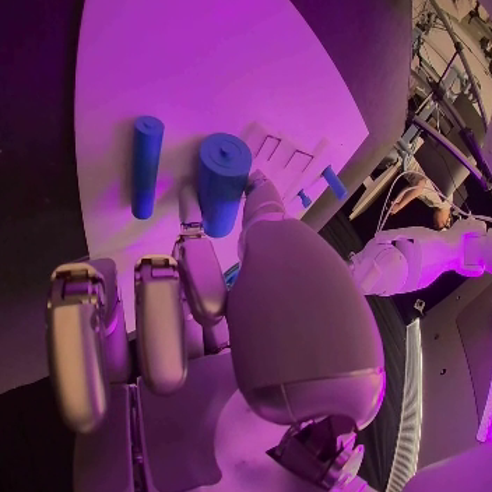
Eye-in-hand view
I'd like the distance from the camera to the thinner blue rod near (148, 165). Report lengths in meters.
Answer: The thinner blue rod near (148, 165) sits about 0.08 m away.
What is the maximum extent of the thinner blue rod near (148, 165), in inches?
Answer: My estimate is 2 in.
